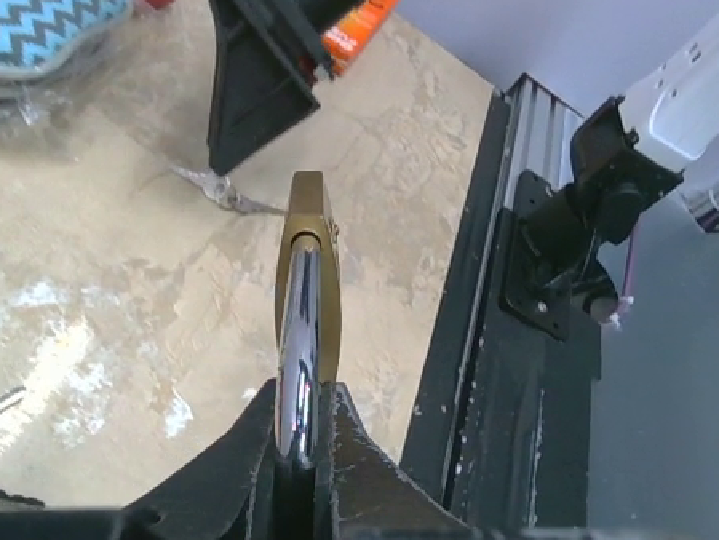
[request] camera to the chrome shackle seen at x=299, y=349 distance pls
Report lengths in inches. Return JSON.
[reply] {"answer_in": 5}
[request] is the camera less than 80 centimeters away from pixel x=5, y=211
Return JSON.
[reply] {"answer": true}
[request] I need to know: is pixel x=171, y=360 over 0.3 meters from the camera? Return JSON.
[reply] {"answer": true}
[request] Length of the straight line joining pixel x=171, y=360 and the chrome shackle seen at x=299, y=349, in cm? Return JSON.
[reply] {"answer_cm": 26}
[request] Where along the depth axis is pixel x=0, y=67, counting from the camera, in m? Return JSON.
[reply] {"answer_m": 0.34}
